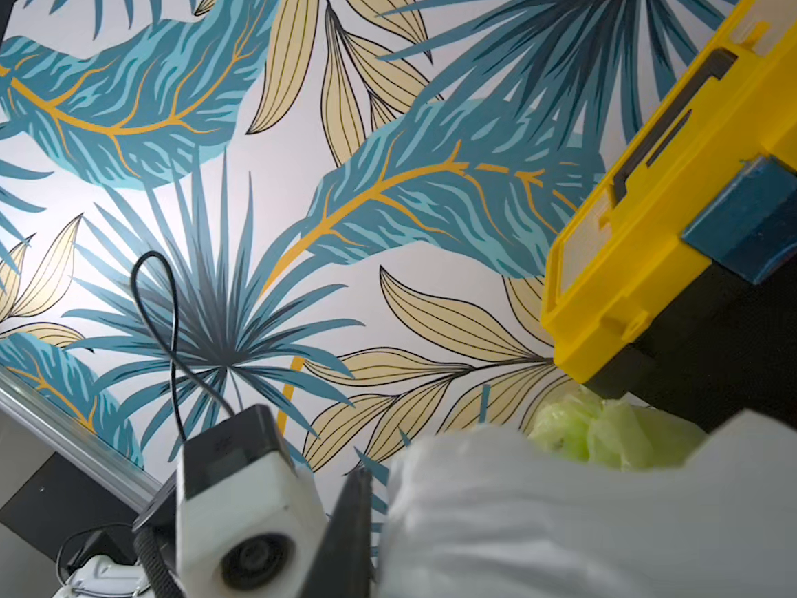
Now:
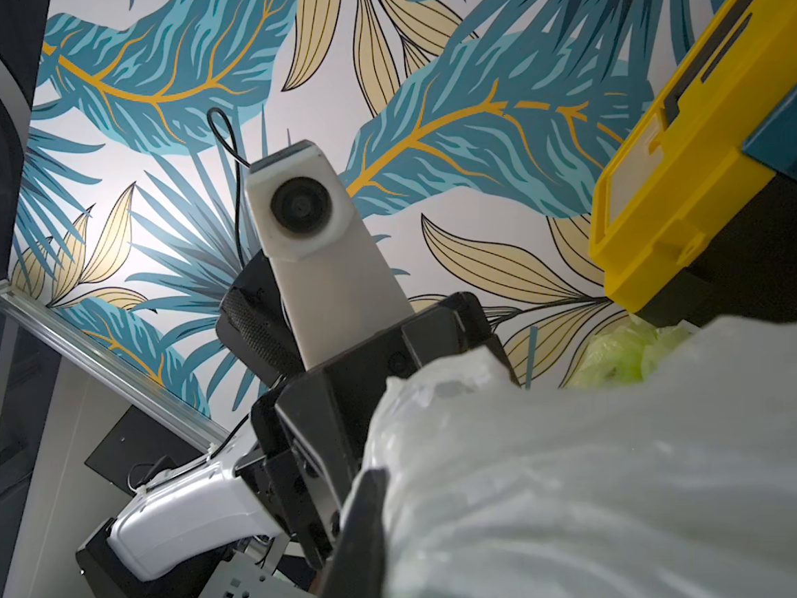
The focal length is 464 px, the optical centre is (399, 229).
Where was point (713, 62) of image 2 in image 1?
[657, 149]
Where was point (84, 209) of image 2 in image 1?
[23, 238]
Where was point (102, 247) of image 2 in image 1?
[39, 279]
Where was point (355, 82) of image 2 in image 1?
[320, 131]
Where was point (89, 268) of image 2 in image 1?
[22, 300]
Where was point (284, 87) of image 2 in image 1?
[249, 130]
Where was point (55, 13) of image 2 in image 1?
[12, 35]
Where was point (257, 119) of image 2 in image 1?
[218, 159]
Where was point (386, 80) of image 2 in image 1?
[351, 132]
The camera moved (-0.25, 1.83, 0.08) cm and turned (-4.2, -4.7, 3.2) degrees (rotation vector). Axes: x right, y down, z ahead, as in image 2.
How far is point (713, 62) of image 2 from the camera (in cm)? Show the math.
Same point in image 1: (657, 149)
Lens distortion: small, but non-square pixels can throw off triangulation
Depth by eye ≈ 34.4 cm
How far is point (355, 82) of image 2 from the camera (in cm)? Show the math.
Same point in image 1: (320, 131)
Lens distortion: small, but non-square pixels can throw off triangulation
Depth by eye ≈ 58.8 cm
